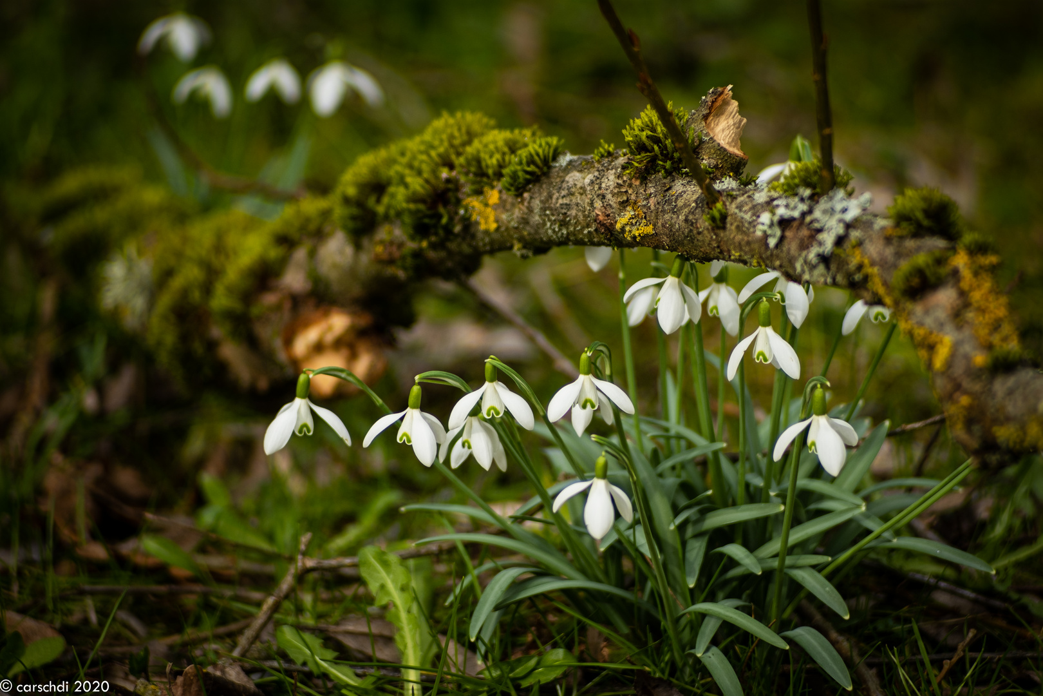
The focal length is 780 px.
Camera-to-broad green leaf located at (740, 621) range? Tell me briefly.
Estimated at 12.2 in.

Which is the more distant of the green moss located at (810, 178) and the yellow lichen patch located at (985, 301)? Answer in a sentence.
The green moss is the farther one.

Judging by the image, how wide do you think the flower stem located at (871, 370) is? Tell me briefly.
roughly 0.1 in

What's the 3D distance the green moss located at (810, 178) to the broad green leaf located at (740, 621)? Tell me briefly.
About 6.8 in, straight-line.

Please tell me how long the yellow lichen patch located at (985, 301) is. Tell me briefly.
Probably 1.3 in.

